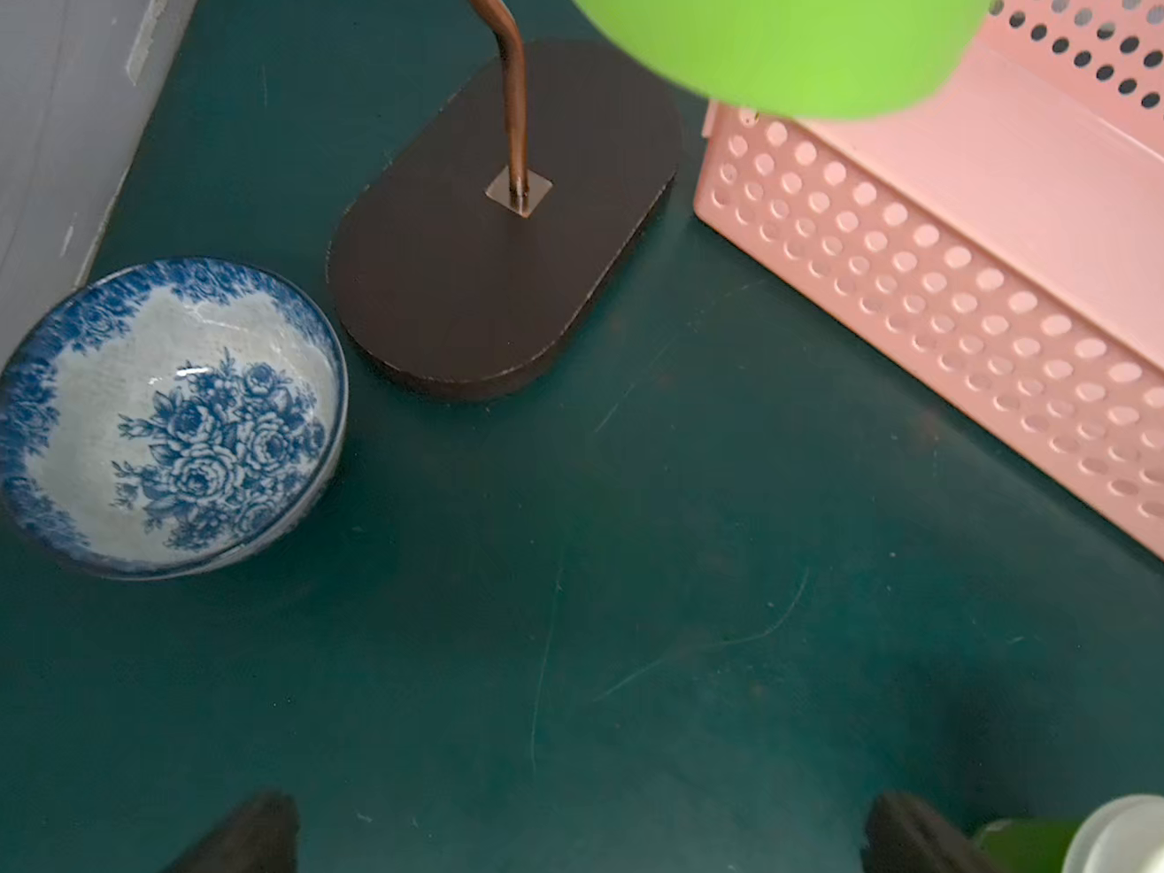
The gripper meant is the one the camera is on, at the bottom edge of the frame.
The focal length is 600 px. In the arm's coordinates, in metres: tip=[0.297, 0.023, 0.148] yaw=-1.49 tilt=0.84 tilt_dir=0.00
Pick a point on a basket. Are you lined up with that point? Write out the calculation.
Basket: at (1133, 242)
Where the gripper would land if lowered vertically: (555, 780)
Error right in the image ≈ 0.312 m
Error up in the image ≈ 0.249 m
Image right, in the arm's axes = (cos(yaw), sin(yaw)) = (cos(-1.49), sin(-1.49)) = (0.081, -0.997)
Image up, in the arm's axes = (-sin(yaw), cos(yaw)) = (0.997, 0.081)
Move = error right × image right + error up × image up = 0.312 × (0.081, -0.997) + 0.249 × (0.997, 0.081) = (0.274, -0.291) m
New position = tip + move = (0.297, 0.023) + (0.274, -0.291) = (0.571, -0.268) m
Length of the move = √(0.274² + (-0.291)²) = 0.400 m
Lined up (within 0.02 m)? 0.400 ≥ 0.02, so no
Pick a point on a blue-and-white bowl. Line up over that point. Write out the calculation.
Blue-and-white bowl: at (165, 419)
Where the gripper would land if lowered vertically: (555, 780)
Error right in the image ≈ -0.164 m
Error up in the image ≈ 0.130 m
Image right, in the arm's axes = (cos(yaw), sin(yaw)) = (cos(-1.49), sin(-1.49)) = (0.081, -0.997)
Image up, in the arm's axes = (-sin(yaw), cos(yaw)) = (0.997, 0.081)
Move = error right × image right + error up × image up = -0.164 × (0.081, -0.997) + 0.130 × (0.997, 0.081) = (0.116, 0.174) m
New position = tip + move = (0.297, 0.023) + (0.116, 0.174) = (0.413, 0.197) m
Length of the move = √(0.116² + 0.174²) = 0.209 m
Already lined up (within 0.02 m)? 0.209 ≥ 0.02, so no
